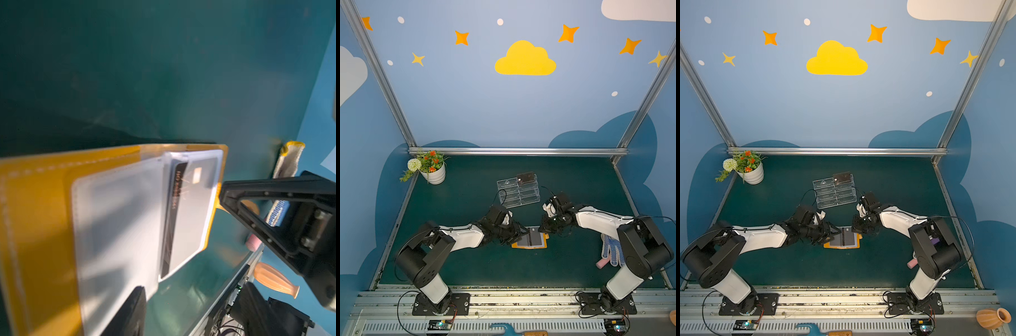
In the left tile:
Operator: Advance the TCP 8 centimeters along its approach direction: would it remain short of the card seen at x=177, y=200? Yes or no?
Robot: no
